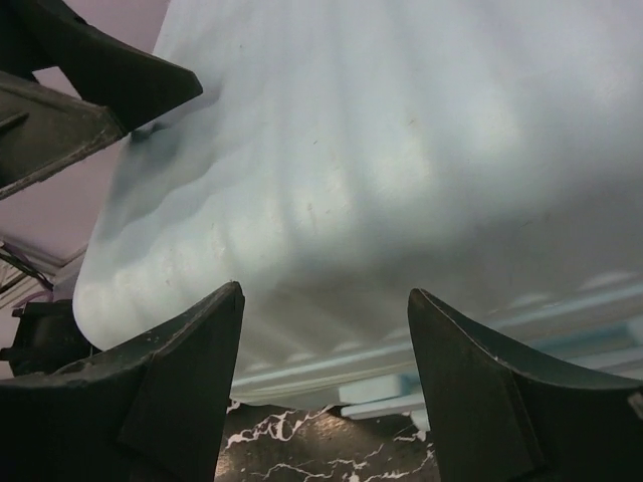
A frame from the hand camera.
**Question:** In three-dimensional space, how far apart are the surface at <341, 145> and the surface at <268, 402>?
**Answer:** Roughly 21cm.

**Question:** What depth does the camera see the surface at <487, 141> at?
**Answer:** It's about 12cm away.

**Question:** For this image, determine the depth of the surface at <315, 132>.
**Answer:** Around 16cm.

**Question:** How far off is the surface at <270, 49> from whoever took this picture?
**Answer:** Depth: 22cm.

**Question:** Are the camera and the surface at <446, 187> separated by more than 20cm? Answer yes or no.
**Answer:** no

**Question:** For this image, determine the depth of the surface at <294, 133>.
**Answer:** I'd say 17cm.

